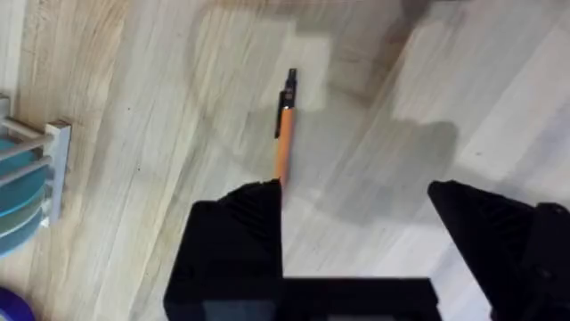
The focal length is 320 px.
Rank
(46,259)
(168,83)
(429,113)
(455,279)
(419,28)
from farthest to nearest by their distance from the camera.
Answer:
(46,259) > (455,279) > (168,83) > (429,113) > (419,28)

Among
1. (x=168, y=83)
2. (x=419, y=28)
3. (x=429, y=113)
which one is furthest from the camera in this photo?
(x=168, y=83)

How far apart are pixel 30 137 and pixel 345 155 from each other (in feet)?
1.023

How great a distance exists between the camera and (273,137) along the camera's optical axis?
1.005ft

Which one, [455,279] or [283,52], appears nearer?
[283,52]

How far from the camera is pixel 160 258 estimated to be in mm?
377

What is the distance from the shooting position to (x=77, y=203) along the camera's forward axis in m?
0.364

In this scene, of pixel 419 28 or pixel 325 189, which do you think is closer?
pixel 419 28

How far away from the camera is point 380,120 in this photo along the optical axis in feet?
0.945

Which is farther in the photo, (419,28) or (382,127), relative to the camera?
(382,127)

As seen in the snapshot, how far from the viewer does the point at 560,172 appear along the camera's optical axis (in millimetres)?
283

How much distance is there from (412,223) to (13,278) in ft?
1.628

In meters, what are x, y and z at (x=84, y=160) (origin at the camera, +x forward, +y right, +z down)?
(0.343, -0.210, -0.004)

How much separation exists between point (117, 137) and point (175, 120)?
0.219ft

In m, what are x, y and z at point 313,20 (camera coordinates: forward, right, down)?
(0.267, 0.026, -0.118)

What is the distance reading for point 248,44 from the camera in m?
0.280

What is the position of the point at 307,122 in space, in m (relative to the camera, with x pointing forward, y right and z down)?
(0.297, 0.023, -0.038)

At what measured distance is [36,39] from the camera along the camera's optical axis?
0.302 metres

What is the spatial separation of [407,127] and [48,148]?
34.7 centimetres

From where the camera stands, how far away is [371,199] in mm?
315

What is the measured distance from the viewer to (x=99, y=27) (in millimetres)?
291

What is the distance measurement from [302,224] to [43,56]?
0.298 m

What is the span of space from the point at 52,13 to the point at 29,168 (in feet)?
0.472
